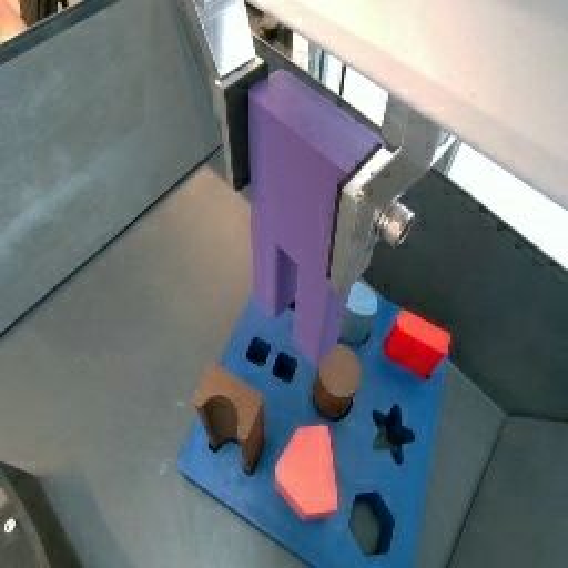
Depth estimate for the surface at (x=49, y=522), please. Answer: approx. 340mm
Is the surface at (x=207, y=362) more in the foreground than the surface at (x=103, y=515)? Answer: no
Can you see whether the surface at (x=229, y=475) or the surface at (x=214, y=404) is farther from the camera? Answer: the surface at (x=229, y=475)
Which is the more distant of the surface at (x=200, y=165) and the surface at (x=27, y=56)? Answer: the surface at (x=200, y=165)
